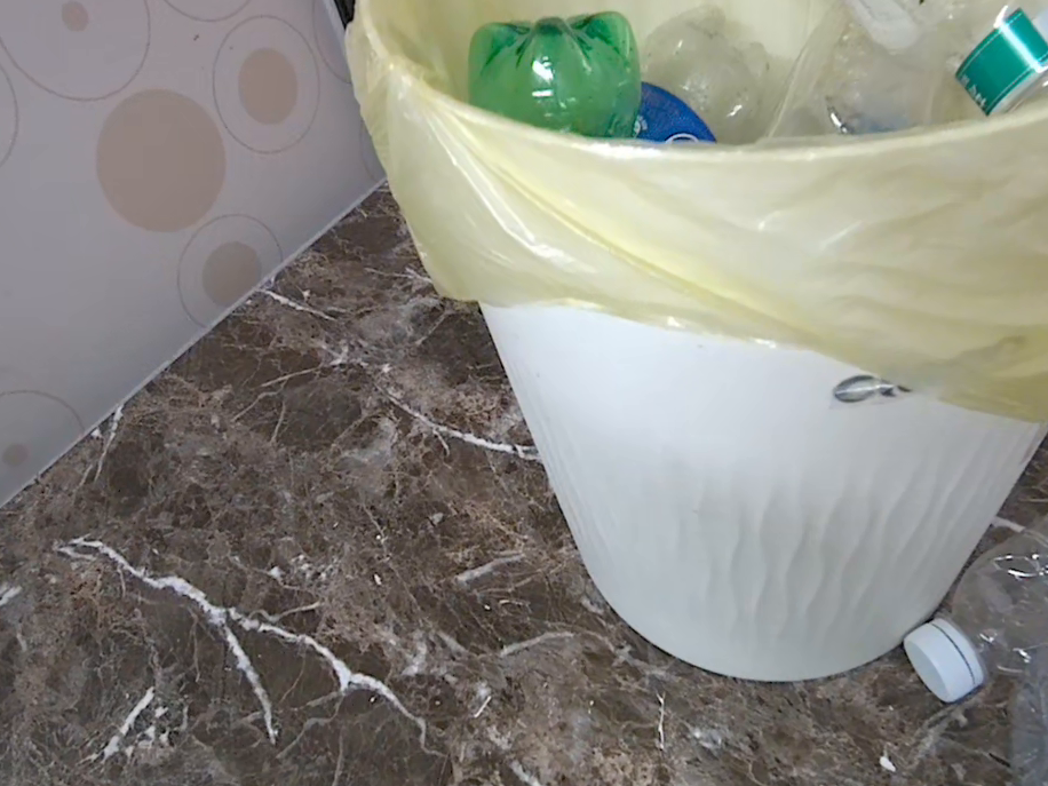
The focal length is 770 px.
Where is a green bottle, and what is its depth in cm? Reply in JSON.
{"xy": [555, 74], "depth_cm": 25.9}
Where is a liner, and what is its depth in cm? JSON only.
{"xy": [809, 238], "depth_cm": 15.8}
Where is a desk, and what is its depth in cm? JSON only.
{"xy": [277, 691], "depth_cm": 43.1}
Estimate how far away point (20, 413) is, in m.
0.605
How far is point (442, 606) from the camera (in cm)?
44.4
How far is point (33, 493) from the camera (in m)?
0.561
